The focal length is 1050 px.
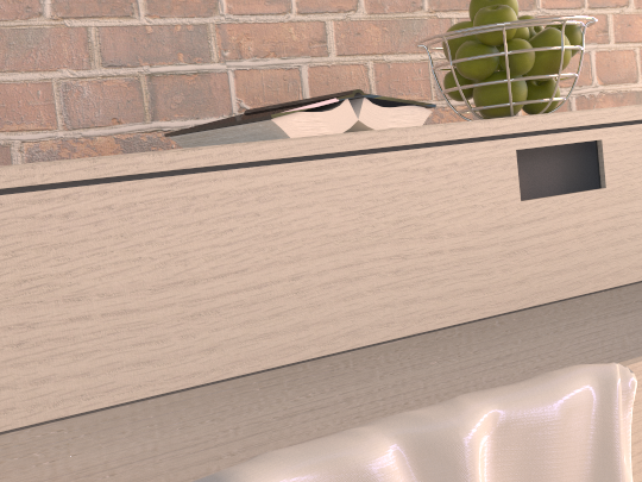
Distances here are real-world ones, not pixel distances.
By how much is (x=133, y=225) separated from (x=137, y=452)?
0.24m

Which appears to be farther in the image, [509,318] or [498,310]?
[509,318]

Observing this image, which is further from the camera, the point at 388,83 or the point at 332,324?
the point at 388,83

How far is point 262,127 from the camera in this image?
2.85 ft

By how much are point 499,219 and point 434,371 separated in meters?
0.21

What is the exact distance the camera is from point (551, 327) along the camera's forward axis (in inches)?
43.3

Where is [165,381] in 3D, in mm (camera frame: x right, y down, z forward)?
(-103, 93, 697)

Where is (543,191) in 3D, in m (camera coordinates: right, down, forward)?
(0.20, -0.04, 0.94)

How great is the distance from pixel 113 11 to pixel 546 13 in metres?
0.68

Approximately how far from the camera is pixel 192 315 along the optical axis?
0.71 meters

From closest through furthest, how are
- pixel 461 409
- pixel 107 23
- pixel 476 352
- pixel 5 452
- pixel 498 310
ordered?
pixel 461 409 < pixel 5 452 < pixel 498 310 < pixel 476 352 < pixel 107 23

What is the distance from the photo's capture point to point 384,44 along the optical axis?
4.52 feet

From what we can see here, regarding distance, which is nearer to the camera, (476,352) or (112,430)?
(112,430)

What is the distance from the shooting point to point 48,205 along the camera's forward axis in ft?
2.14

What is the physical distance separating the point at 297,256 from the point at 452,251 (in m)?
0.15

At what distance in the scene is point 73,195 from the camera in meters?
0.66

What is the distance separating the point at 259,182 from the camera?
74cm

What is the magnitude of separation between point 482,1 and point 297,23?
0.79 feet

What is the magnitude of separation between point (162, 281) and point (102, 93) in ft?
1.69

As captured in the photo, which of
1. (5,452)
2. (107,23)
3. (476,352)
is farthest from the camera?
(107,23)

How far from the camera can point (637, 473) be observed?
0.64 m

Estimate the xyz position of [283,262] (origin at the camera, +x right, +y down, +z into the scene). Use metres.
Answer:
(-0.03, 0.02, 0.75)

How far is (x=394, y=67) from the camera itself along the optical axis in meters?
1.39
